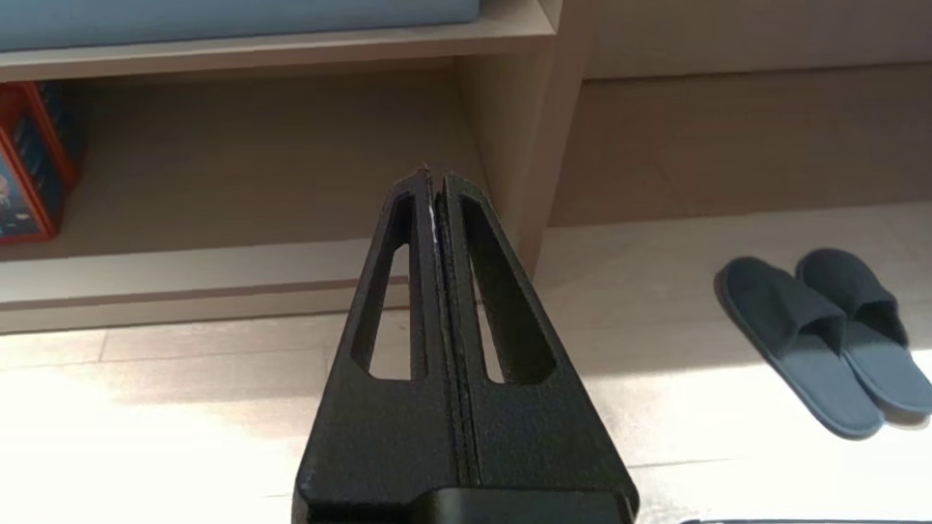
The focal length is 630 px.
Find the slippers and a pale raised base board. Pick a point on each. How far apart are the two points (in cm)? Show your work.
Slippers: pixel (826, 338), depth ≈ 83.0 cm
Pale raised base board: pixel (146, 264), depth ≈ 87.3 cm
Gap across the image ≈ 92.6 cm
Depth gap = 87.3 - 83.0 = 4.3 cm
Straight-line distance = √(gap across the image² + depth gap²) = √(92.6² + 4.3²) = 92.7 cm
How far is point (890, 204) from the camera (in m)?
1.023
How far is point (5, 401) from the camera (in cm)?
80.8
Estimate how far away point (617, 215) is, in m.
1.020
